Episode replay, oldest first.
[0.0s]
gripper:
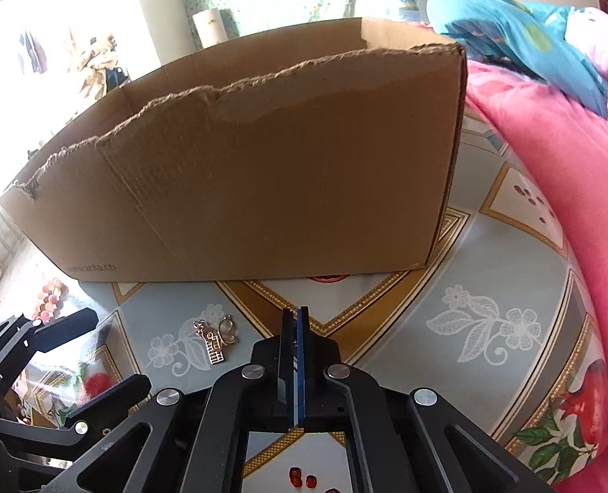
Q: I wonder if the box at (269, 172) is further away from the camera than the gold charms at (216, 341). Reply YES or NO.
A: NO
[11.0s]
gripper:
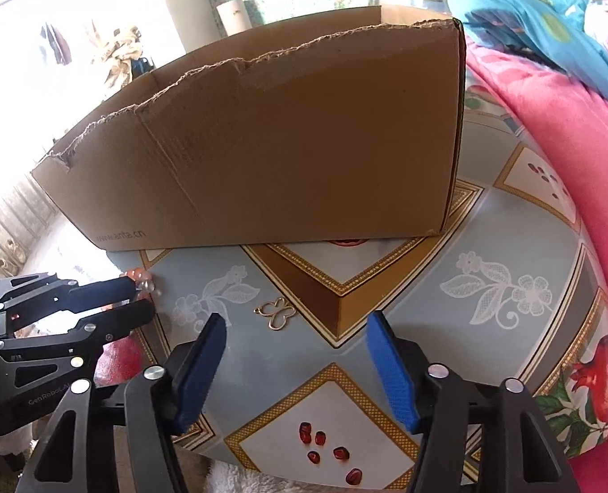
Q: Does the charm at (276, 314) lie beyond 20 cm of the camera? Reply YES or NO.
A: NO
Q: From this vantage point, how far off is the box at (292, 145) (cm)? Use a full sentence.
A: The camera is separated from the box at (292, 145) by 12 cm.
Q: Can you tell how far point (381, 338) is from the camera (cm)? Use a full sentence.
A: Seen from the camera, point (381, 338) lies at a depth of 10 cm.
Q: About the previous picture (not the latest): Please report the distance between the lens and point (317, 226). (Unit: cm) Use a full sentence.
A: Along the camera's viewing axis, point (317, 226) is 11 cm out.
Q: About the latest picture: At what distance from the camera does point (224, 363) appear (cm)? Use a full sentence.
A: As far as I can tell, point (224, 363) is 14 cm from the camera.
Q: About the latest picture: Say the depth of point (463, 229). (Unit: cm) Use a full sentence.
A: The z-distance from the camera to point (463, 229) is 15 cm.
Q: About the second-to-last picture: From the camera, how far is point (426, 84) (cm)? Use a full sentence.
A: The distance from the camera to point (426, 84) is 7 cm.
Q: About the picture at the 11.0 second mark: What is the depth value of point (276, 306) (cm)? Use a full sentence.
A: Point (276, 306) is at a depth of 16 cm.
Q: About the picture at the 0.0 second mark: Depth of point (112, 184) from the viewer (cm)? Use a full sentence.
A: Looking through the camera, point (112, 184) is about 10 cm away.
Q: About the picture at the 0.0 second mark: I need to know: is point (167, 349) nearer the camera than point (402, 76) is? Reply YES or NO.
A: NO
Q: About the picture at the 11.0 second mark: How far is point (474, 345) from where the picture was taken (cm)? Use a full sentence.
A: The estimated depth of point (474, 345) from the camera is 11 cm.
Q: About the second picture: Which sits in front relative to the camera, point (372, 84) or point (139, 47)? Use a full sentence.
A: Between point (372, 84) and point (139, 47), the lens is nearest to point (372, 84).
